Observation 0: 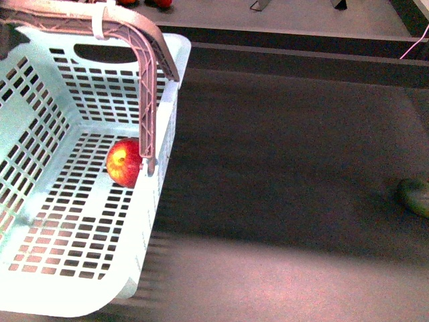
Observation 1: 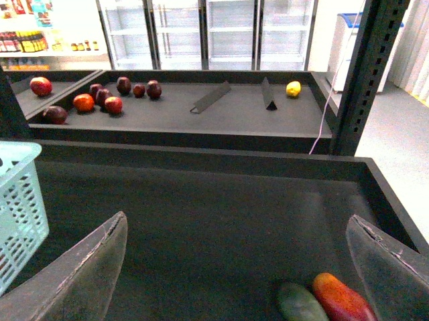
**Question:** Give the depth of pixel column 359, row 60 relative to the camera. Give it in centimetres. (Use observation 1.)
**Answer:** 63.4 cm

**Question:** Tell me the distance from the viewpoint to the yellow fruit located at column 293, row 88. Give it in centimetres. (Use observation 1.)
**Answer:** 128.0 cm

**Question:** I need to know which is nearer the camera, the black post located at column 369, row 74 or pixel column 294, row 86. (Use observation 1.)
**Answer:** The black post located at column 369, row 74

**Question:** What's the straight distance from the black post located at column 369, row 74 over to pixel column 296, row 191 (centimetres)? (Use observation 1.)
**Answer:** 33.6 cm

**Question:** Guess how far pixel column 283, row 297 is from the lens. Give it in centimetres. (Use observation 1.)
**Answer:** 44.5 cm

